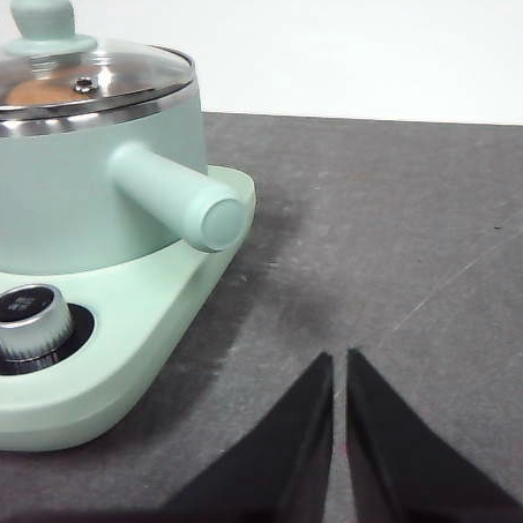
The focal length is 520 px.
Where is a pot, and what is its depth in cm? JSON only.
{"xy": [86, 177], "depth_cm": 26.6}
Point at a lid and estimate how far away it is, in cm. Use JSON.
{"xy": [57, 72], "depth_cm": 27.1}
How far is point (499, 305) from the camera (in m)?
0.356
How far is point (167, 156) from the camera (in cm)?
29.2
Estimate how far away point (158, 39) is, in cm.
70.5
